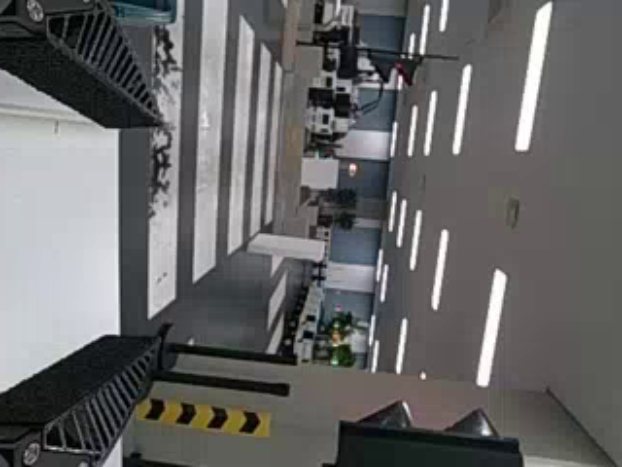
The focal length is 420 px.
By my estimate, the point at [187, 222] is 3.00 m from the camera.
By my estimate, the point at [481, 86] is 5.36 m from the camera.
By my estimate, the point at [574, 432] is 2.53 m from the camera.
